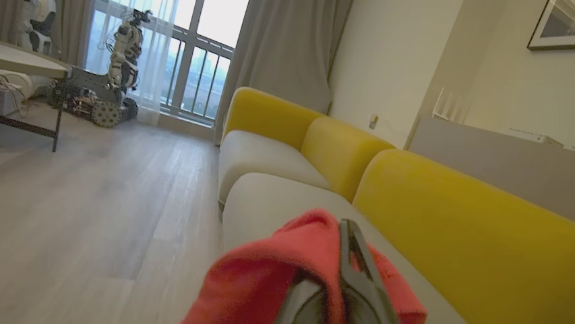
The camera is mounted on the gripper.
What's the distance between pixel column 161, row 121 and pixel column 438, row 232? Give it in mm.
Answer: roughly 2976 mm
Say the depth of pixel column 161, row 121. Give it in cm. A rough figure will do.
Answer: roughly 341 cm
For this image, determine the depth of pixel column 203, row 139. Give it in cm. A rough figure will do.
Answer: roughly 343 cm
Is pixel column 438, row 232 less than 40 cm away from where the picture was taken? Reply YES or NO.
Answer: NO
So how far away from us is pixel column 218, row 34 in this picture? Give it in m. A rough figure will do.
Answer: roughly 3.46 m
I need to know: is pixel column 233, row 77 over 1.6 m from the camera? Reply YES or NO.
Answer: YES
